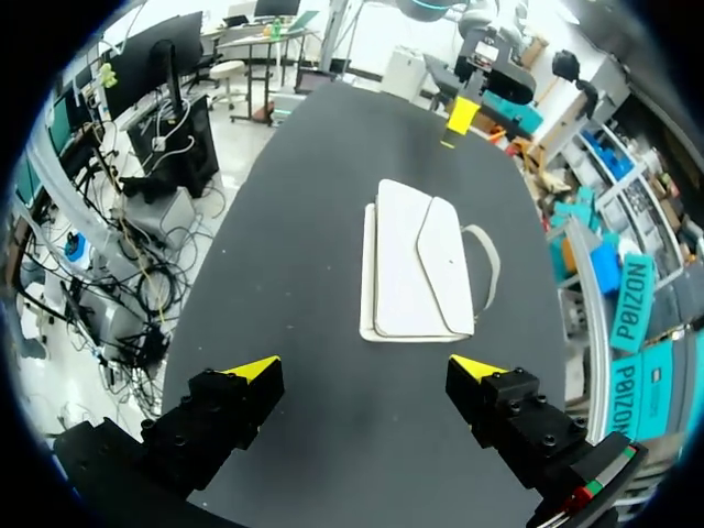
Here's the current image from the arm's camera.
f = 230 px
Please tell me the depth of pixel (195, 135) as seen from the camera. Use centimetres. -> 80.5 centimetres
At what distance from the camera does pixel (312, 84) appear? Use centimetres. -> 117.0 centimetres
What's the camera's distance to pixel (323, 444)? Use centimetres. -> 20.3 centimetres
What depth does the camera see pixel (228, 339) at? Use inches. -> 8.7 inches
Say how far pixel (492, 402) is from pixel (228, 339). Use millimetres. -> 254 millimetres
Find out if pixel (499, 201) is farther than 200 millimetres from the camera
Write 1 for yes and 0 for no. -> 1
